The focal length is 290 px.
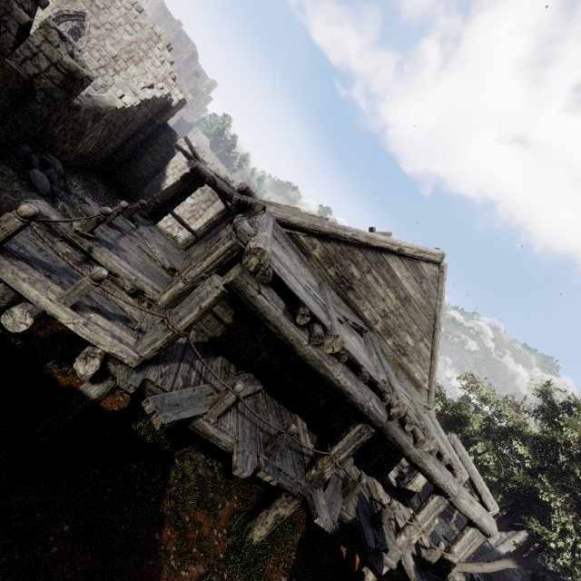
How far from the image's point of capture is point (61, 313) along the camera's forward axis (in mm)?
3959

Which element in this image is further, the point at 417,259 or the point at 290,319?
the point at 417,259

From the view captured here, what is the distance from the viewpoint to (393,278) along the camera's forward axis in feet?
26.8

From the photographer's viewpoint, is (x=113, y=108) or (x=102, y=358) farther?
(x=113, y=108)

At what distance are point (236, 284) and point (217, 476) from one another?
5637 mm

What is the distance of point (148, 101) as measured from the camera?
1664 cm

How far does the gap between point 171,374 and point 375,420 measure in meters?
4.23

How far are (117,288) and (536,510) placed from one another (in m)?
18.0

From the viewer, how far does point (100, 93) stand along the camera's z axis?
18.0 m

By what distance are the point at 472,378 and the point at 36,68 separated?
22.6 m

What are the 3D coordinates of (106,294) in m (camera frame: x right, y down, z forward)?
(-3.45, 0.08, 5.45)

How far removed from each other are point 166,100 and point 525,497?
2810 centimetres

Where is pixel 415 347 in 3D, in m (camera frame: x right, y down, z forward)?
(3.90, 1.77, 9.08)

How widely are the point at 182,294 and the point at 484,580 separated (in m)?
27.7

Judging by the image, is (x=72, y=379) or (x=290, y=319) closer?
(x=290, y=319)

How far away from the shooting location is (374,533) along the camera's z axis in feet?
23.6

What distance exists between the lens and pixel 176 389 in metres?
4.93

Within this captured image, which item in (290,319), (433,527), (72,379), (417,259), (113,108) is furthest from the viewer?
(113,108)

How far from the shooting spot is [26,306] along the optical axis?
3.72 meters

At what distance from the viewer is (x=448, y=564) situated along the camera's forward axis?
29.0ft

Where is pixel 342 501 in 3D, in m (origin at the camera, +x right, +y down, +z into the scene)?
(1.21, 4.90, 6.74)

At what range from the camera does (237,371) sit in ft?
23.8

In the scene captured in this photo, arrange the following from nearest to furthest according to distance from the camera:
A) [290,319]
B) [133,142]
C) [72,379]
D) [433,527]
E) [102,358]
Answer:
[102,358] < [290,319] < [72,379] < [433,527] < [133,142]
